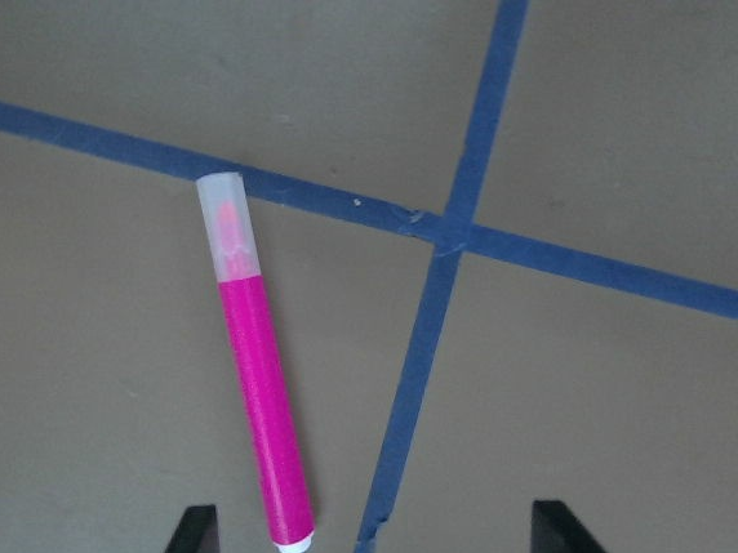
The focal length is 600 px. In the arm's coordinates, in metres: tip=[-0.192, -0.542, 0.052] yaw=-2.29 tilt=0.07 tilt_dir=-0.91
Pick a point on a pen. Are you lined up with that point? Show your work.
Pen: at (226, 215)
Spot straight below the gripper: (359, 462)
Error right in the image: about -0.044 m
Error up in the image: about 0.088 m
Image right, in the arm's axes = (cos(yaw), sin(yaw)) = (cos(-2.29), sin(-2.29)) = (-0.659, -0.752)
Image up, in the arm's axes = (-sin(yaw), cos(yaw)) = (0.752, -0.659)
Move = error right * image right + error up * image up = -0.044 * (-0.659, -0.752) + 0.088 * (0.752, -0.659) = (0.095, -0.025) m
Goal = tip + move = (-0.192, -0.542) + (0.095, -0.025) = (-0.097, -0.567) m
Distance to move = sqrt(0.095^2 + (-0.025)^2) = 0.098 m
Lined up (within 0.02 m)? 0.098 >= 0.02, so no
